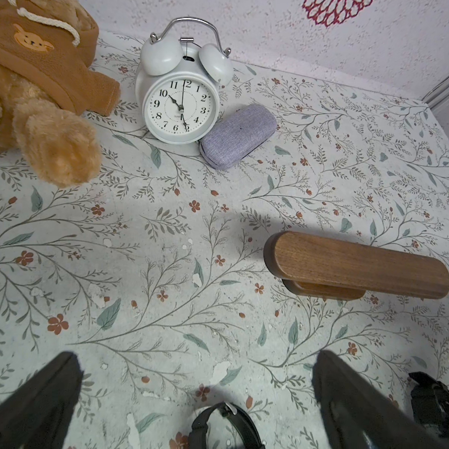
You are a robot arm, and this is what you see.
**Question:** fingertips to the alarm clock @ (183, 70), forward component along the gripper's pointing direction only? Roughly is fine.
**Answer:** About 10 in along the axis.

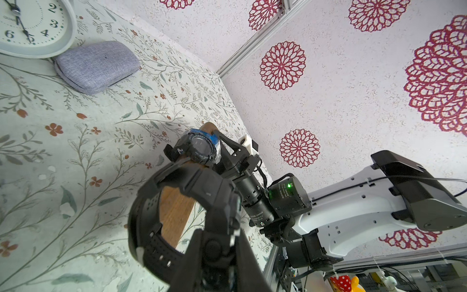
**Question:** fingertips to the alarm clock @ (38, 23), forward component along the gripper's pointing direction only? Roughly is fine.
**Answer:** About 6 in along the axis.

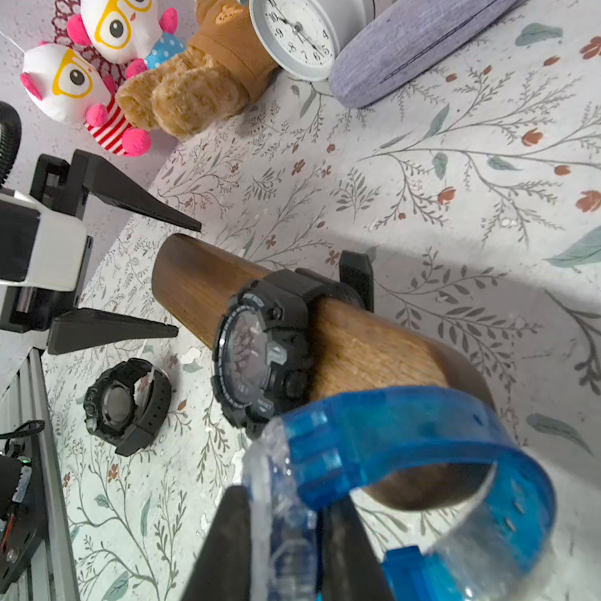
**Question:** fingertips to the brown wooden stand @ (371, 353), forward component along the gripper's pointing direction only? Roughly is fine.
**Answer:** About 2 in along the axis.

